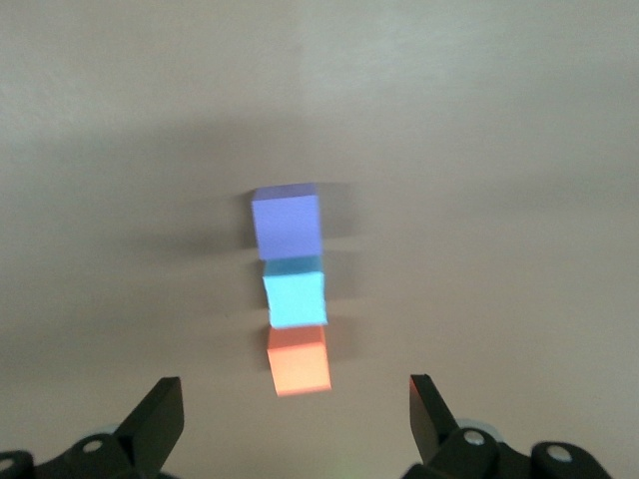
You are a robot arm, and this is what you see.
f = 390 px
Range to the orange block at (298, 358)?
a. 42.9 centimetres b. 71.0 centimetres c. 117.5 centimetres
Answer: a
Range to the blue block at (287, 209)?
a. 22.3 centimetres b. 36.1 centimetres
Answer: b
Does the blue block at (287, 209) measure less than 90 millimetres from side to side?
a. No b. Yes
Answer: b
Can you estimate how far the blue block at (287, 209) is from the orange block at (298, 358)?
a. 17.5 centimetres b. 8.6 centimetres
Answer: a
